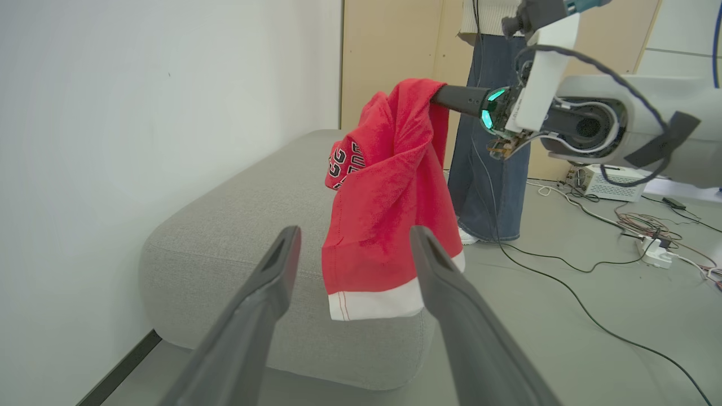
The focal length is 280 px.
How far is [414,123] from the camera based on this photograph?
24.7 centimetres

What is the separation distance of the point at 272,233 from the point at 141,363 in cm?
46.3

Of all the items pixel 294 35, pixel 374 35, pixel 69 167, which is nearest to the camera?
pixel 69 167

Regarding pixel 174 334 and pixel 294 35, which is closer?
pixel 174 334

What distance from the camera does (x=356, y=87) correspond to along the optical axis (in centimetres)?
162.6

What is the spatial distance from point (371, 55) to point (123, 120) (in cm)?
133.4

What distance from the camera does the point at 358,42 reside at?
1.495 m

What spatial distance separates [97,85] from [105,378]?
0.545m

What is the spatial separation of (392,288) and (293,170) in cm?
51.6

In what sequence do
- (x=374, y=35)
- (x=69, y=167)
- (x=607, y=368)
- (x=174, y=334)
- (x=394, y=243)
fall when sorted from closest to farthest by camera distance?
(x=394, y=243) < (x=69, y=167) < (x=174, y=334) < (x=607, y=368) < (x=374, y=35)

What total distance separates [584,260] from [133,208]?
4.582 ft

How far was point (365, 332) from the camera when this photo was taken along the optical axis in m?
0.421

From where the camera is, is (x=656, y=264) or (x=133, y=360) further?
(x=656, y=264)

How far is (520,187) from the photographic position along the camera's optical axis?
0.912 m

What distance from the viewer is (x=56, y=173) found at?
15.22 inches

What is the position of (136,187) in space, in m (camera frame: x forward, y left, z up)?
(0.522, 0.436, 0.021)

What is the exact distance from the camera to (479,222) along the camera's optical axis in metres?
1.001

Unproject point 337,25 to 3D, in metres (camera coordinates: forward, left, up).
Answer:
(1.482, 0.120, 0.950)

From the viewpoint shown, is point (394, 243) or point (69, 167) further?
point (69, 167)

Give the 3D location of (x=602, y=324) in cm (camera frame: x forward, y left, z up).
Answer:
(73.9, -68.8, -35.8)

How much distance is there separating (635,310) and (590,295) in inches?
4.83

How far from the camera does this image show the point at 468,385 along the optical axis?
0.060m

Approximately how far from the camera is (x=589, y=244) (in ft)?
3.628
